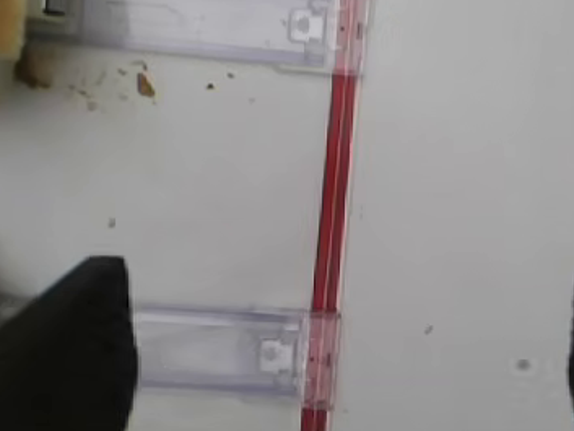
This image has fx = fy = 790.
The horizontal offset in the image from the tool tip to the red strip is 0.4 cm left.
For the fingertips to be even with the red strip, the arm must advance 20.0 cm.
